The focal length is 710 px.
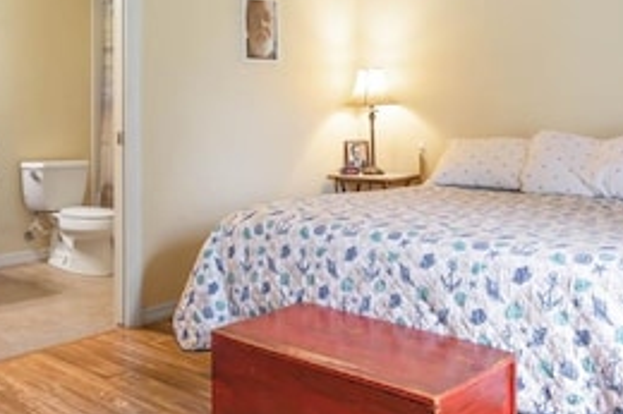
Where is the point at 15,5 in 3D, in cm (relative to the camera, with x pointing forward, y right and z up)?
(471, -209, 142)

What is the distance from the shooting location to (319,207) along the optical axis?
9.93 ft

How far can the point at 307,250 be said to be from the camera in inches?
105

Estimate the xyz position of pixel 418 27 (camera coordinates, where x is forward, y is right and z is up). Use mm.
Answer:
(4580, 668, 1167)

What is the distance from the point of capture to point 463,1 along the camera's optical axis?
14.3ft

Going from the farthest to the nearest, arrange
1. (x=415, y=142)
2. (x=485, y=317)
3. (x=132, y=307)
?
1. (x=415, y=142)
2. (x=132, y=307)
3. (x=485, y=317)

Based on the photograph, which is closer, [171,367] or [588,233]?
[588,233]

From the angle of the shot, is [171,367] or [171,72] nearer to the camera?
[171,367]

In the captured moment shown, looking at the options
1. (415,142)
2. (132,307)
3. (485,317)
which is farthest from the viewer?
(415,142)

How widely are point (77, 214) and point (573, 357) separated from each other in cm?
322

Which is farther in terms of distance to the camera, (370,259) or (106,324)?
(106,324)

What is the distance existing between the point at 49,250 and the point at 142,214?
6.25 ft

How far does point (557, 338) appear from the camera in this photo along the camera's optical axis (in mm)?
2147

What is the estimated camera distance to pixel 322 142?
184 inches

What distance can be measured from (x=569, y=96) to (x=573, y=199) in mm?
875

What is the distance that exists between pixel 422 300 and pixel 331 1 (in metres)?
2.78

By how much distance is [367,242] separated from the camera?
99.2 inches

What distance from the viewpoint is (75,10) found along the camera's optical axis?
513 centimetres

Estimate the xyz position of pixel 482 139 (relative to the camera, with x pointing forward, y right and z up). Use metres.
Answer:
(4.07, 0.93, 0.39)

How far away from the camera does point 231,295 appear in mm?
2962

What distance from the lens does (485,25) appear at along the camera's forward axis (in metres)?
4.30

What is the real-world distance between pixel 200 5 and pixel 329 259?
180cm

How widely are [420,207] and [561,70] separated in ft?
5.01
